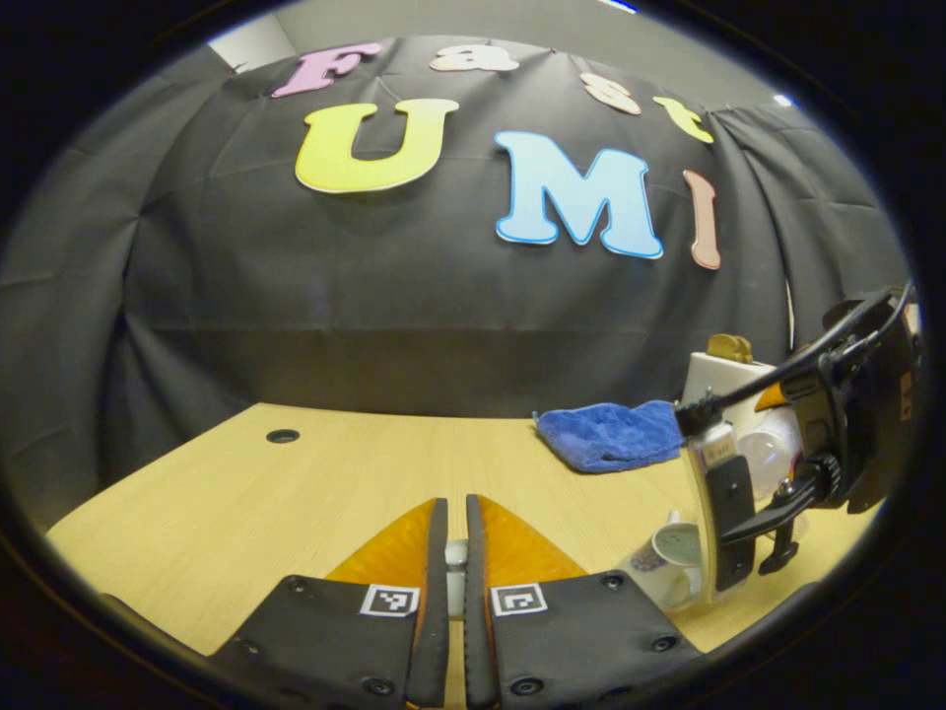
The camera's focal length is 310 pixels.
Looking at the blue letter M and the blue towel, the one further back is the blue letter M.
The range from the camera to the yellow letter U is 46 cm.
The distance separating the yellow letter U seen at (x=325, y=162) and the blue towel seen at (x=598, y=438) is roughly 75 cm.
